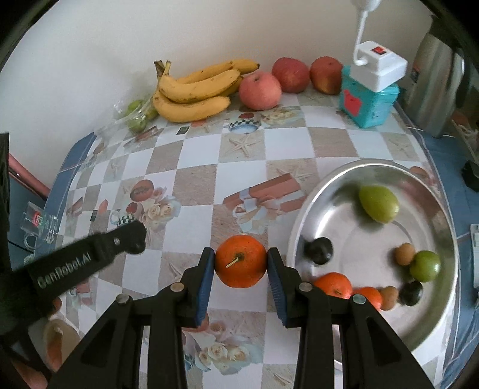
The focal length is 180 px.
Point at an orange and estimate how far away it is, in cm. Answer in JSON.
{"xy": [240, 258], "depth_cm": 11.0}
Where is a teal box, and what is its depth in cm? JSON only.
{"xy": [368, 108], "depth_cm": 18.9}
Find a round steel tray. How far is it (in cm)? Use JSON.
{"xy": [331, 212], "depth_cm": 18.4}
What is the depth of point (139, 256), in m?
0.219
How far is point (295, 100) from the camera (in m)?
0.282
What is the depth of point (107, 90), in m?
0.346
